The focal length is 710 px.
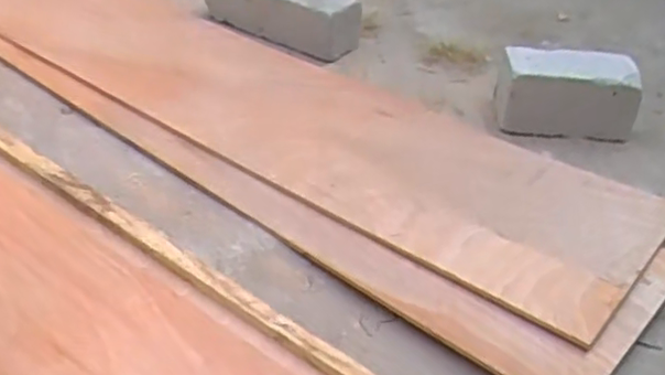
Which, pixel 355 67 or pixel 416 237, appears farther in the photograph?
pixel 355 67

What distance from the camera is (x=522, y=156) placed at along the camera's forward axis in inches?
40.86

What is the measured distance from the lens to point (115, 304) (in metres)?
0.738

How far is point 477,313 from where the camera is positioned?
0.767 meters

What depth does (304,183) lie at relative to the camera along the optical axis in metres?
0.915

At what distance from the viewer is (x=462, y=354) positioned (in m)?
0.741

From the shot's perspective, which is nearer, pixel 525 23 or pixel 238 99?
pixel 238 99

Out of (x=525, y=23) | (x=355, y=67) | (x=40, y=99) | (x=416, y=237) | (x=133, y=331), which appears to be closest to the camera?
(x=133, y=331)

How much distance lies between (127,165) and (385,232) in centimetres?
36.0

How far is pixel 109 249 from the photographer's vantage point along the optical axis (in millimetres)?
806

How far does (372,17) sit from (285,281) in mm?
729

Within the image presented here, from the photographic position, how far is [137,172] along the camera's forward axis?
938 millimetres

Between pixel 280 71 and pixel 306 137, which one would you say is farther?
pixel 280 71

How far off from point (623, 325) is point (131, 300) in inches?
20.55

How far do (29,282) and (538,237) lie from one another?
1.936 feet

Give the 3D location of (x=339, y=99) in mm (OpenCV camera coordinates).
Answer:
(11, -134, 1086)

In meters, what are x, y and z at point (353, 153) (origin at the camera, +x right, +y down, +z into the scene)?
(0.030, -0.047, 1.005)

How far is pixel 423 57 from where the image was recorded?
4.200 ft

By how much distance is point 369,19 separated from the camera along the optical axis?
1.389 metres

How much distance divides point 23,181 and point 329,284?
16.08 inches

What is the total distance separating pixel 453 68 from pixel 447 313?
2.047 ft

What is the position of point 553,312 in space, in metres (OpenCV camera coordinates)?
(0.233, 0.132, 0.760)

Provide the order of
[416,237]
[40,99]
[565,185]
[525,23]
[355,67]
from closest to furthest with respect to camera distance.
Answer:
1. [416,237]
2. [565,185]
3. [40,99]
4. [355,67]
5. [525,23]
